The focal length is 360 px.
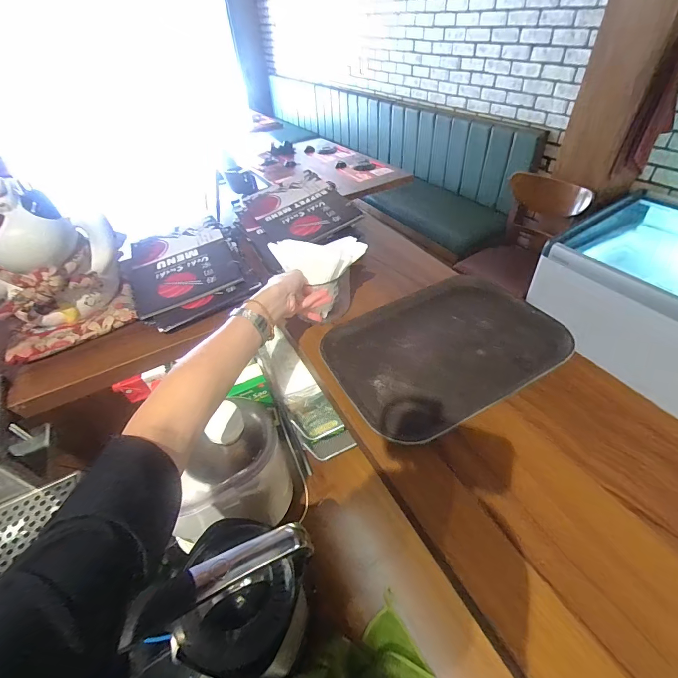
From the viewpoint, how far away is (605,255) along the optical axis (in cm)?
177.4

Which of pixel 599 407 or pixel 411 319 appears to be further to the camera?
pixel 411 319

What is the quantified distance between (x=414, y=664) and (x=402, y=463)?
359mm

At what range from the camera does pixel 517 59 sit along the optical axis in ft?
6.677

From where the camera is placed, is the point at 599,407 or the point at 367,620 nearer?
the point at 599,407

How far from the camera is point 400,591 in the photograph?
620mm

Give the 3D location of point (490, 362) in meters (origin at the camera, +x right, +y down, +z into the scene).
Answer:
(0.226, 0.035, 0.541)

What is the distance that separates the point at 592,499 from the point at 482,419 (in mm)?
138

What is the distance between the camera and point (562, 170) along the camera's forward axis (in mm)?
1806

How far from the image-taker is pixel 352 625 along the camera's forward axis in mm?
595

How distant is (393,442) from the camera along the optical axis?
1.484ft

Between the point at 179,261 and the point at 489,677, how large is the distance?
0.889m

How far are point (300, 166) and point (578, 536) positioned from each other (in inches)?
110.62

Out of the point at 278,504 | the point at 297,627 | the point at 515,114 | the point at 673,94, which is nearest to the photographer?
the point at 297,627

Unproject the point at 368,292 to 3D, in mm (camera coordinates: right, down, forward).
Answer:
(56, -88, 695)

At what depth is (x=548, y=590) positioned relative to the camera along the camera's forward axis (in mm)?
345

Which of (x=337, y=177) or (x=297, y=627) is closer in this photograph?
(x=297, y=627)

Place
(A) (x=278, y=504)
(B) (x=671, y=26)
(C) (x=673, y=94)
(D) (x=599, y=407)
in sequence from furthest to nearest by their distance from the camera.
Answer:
(C) (x=673, y=94) > (B) (x=671, y=26) > (A) (x=278, y=504) > (D) (x=599, y=407)

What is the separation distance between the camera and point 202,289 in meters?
0.673

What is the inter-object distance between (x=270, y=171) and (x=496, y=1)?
1.654 metres

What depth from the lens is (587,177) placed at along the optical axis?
5.626ft

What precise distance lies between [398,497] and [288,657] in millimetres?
340

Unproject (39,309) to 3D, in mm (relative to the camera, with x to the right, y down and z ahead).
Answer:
(-519, -51, 626)
